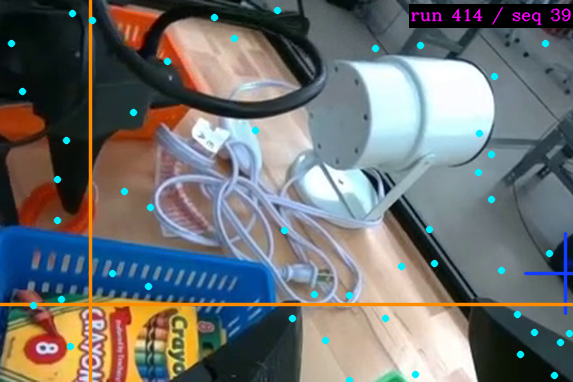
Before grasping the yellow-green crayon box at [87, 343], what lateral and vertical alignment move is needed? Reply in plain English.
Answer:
You'd go 150 mm left and 78 mm down.
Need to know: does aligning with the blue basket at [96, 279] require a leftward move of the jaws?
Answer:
yes
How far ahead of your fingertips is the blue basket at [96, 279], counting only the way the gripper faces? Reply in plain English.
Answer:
Around 151 mm to go.
